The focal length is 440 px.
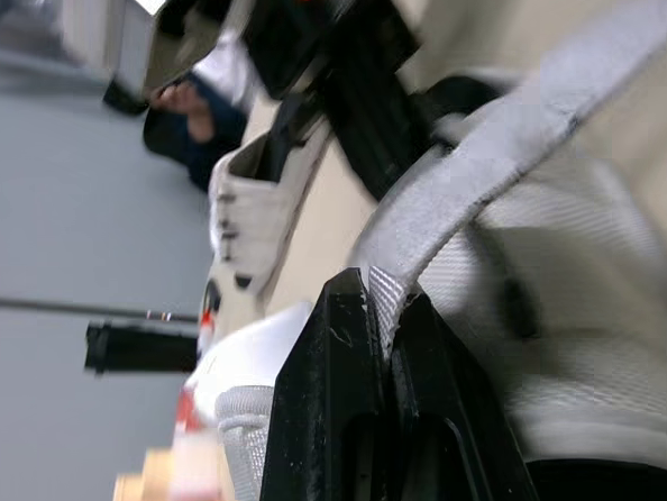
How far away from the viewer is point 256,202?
1.338ft

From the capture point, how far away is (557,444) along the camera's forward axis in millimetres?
66

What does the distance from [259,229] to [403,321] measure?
365 millimetres

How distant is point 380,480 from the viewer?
2.49 inches

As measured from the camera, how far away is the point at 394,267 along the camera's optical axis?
0.238 feet

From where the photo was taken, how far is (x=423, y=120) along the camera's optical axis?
16.0 centimetres

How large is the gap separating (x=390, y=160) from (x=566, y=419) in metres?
0.11

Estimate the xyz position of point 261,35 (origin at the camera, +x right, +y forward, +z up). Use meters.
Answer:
(-0.025, 0.150, 0.074)

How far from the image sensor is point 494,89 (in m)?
0.17

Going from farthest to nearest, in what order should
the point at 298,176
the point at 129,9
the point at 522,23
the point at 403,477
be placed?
the point at 298,176, the point at 522,23, the point at 129,9, the point at 403,477

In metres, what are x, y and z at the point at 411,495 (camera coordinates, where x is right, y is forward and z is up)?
(0.011, 0.061, -0.034)

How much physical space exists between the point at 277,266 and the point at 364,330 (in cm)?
40.1

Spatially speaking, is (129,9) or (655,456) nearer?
(655,456)

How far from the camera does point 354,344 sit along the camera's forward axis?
0.214ft

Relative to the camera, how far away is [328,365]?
0.206 ft

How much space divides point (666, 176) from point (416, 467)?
107 millimetres

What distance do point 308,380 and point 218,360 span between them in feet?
0.54

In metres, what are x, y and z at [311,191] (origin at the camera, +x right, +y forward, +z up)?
(-0.020, 0.397, 0.053)

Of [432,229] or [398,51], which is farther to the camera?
[398,51]

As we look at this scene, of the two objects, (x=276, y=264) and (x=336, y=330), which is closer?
(x=336, y=330)

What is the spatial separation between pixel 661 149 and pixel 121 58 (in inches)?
6.30

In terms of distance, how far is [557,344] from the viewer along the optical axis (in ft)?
0.27

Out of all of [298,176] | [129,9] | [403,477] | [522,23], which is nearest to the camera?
[403,477]
